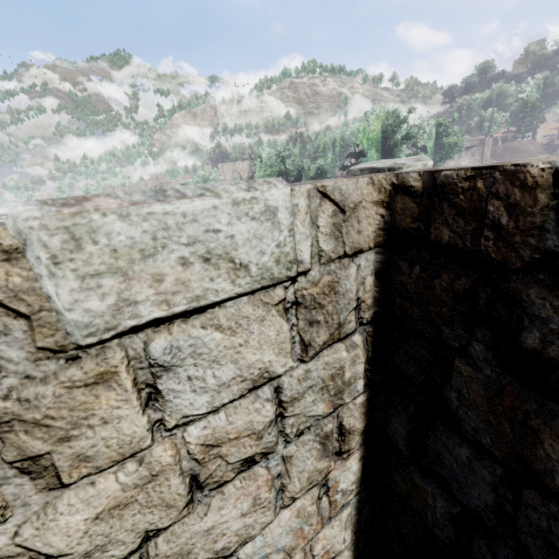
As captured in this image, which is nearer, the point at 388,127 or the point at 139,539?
the point at 139,539

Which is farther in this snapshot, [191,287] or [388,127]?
[388,127]

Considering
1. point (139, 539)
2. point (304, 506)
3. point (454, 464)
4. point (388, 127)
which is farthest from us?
point (388, 127)

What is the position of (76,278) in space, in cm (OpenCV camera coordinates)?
(-51, 0, 71)

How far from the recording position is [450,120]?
122 feet

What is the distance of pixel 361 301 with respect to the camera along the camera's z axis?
4.59 ft

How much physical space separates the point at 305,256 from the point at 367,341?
2.21 ft

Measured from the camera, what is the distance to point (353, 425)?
163 cm

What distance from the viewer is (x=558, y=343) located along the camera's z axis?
0.90 meters

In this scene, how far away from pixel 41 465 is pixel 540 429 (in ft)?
5.40

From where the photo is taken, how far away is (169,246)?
0.81 meters

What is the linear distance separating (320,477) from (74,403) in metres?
1.36

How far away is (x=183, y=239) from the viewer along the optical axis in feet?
2.71

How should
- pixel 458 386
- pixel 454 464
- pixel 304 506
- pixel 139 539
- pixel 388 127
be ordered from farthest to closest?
pixel 388 127 > pixel 304 506 > pixel 454 464 > pixel 458 386 > pixel 139 539

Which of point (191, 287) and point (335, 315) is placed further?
point (335, 315)

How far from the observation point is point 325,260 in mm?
1202

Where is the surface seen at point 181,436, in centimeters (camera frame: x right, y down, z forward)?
(-36, 58, 103)

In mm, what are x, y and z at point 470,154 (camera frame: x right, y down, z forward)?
(32178, -21133, 47125)

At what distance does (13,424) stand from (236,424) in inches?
27.7

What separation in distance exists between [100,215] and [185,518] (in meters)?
1.21

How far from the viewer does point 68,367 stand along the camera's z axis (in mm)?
779

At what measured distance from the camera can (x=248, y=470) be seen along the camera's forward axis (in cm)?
126

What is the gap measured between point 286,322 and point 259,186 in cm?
55
